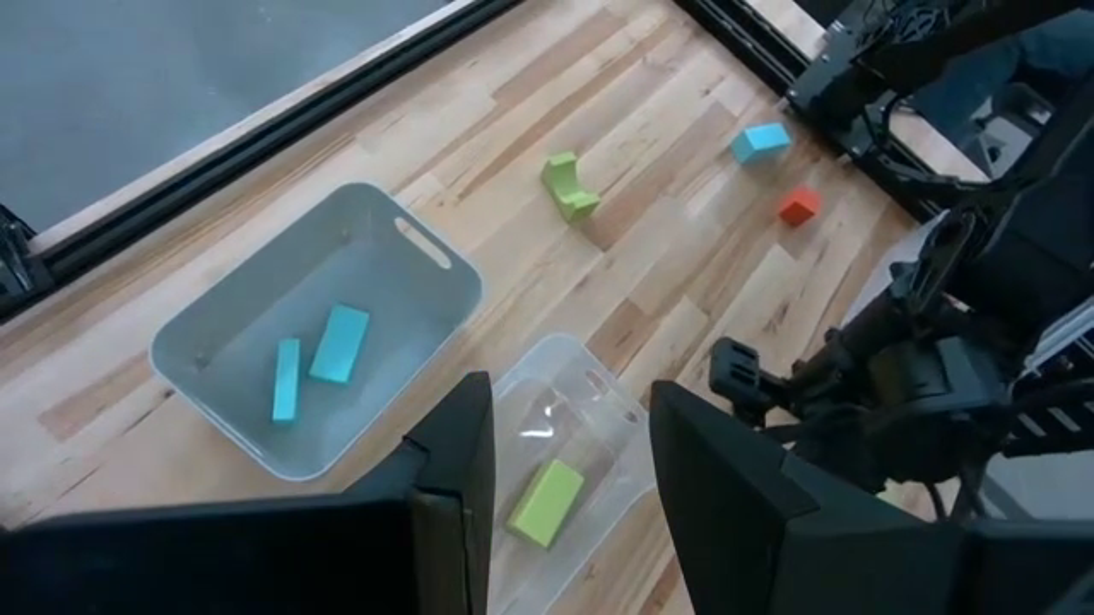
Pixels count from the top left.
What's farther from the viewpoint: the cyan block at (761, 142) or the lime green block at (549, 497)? the cyan block
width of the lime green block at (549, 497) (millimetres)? 34 mm
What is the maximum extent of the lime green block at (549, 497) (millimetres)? 63 mm
